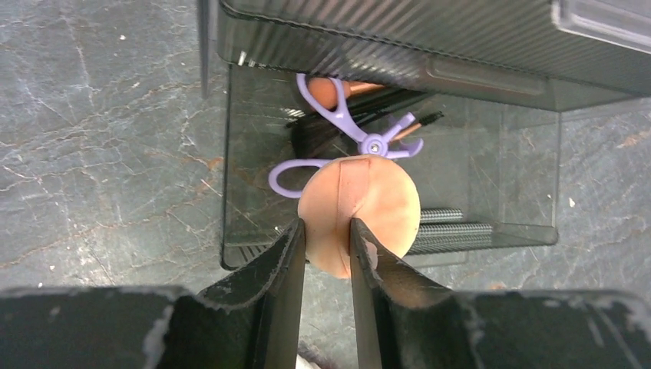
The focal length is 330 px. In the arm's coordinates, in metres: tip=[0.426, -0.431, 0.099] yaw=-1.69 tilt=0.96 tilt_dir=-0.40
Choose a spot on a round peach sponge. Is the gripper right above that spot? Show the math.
Round peach sponge: pixel (360, 187)
Going straight down, the gripper lands at: (326, 226)
Error right in the picture ≈ 0.011 m
Error up in the picture ≈ 0.017 m
Picture right, in the arm's axes = (cos(yaw), sin(yaw)) = (cos(-1.69), sin(-1.69)) = (-0.119, -0.993)
Picture up, in the arm's axes = (-sin(yaw), cos(yaw)) = (0.993, -0.119)
Move = error right × picture right + error up × picture up = 0.011 × (-0.119, -0.993) + 0.017 × (0.993, -0.119) = (0.016, -0.013) m
Goal = tip + move = (0.426, -0.431) + (0.016, -0.013) = (0.442, -0.444) m
Length of the move = √(0.016² + (-0.013)²) = 0.021 m
Lined up (within 0.02 m)? 0.021 ≥ 0.02, so no
